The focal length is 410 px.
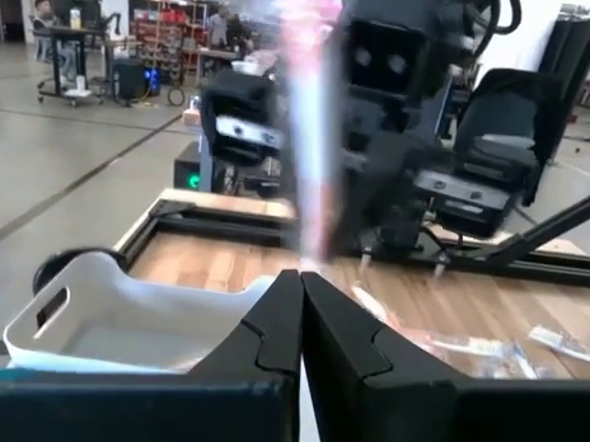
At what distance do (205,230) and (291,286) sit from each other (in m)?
0.537

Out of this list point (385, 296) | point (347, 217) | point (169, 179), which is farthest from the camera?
point (169, 179)

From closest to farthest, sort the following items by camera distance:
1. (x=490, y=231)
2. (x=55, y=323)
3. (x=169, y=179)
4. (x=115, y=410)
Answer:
(x=115, y=410) < (x=490, y=231) < (x=55, y=323) < (x=169, y=179)

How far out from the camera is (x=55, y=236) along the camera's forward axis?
7.325 feet

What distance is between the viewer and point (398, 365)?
0.062 metres

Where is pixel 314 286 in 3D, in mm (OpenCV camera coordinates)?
(4, 15, 94)

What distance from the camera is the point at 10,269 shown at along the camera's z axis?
189.1 centimetres

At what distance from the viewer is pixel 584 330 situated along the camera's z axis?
20.62 inches

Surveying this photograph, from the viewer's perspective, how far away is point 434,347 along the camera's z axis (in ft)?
1.443

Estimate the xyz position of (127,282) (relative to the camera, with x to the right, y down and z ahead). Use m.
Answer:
(-0.162, 0.060, 0.385)

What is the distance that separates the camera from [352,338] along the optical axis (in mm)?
70

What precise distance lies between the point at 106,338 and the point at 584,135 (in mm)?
5701

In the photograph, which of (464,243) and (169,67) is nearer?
(464,243)

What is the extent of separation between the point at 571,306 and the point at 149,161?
11.458 feet

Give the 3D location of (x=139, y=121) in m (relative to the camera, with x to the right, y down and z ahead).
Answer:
(-1.851, -1.183, 4.752)

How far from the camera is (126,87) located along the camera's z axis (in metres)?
4.983

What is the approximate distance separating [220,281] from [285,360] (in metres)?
0.465

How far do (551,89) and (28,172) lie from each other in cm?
355.9

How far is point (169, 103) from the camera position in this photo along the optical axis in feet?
17.450

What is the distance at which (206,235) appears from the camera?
0.614 meters

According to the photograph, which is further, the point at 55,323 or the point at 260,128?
the point at 55,323

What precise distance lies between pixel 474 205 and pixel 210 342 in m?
0.264

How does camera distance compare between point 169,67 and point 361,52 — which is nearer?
point 361,52
